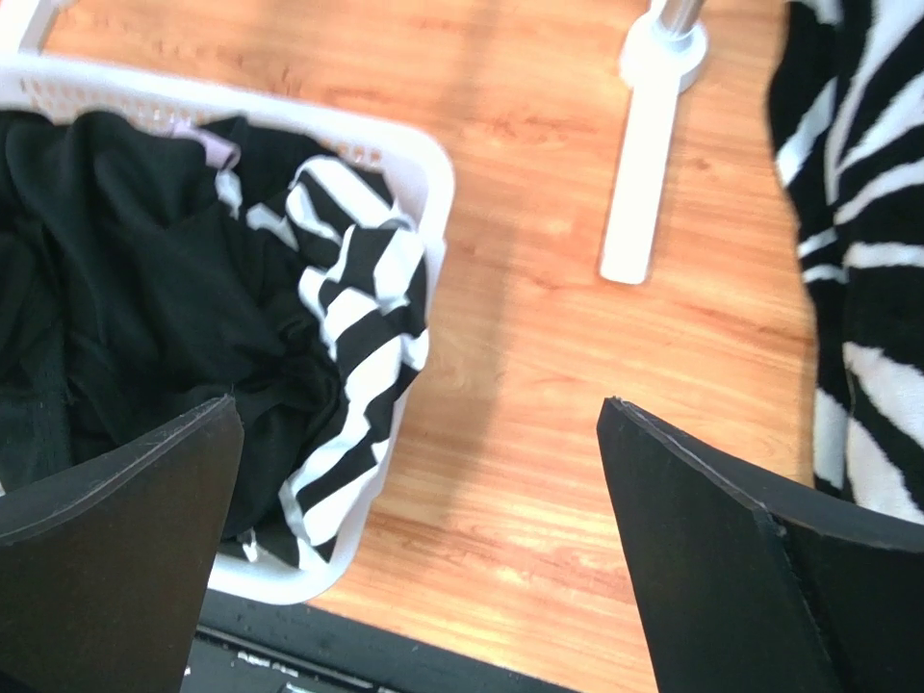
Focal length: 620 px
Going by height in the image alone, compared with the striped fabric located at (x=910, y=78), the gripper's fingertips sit lower.
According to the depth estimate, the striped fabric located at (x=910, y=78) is 352 millimetres from the camera.
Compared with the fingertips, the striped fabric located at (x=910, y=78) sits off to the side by 280 millimetres to the right.
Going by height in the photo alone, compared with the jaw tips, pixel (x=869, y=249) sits higher.
